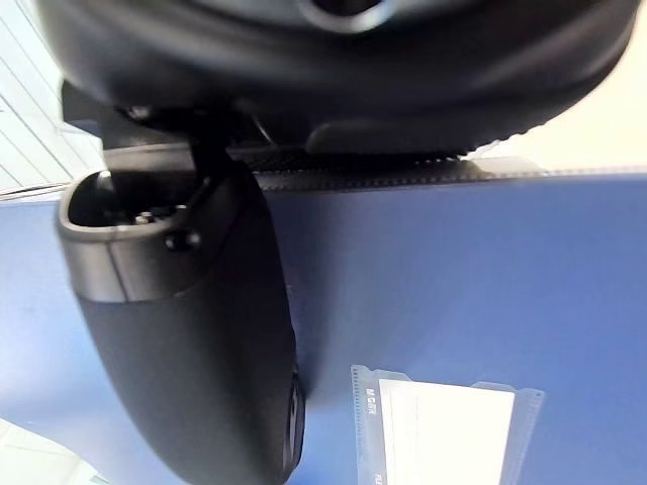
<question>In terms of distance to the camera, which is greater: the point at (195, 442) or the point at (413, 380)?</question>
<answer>point at (413, 380)</answer>
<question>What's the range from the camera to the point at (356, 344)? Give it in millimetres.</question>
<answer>94</answer>
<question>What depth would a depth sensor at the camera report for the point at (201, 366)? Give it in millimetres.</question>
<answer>55</answer>
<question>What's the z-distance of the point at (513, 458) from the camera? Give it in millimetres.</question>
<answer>117</answer>
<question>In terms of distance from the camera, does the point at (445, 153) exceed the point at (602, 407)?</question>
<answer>No</answer>
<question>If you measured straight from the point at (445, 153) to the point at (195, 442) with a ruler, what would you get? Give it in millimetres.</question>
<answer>81</answer>
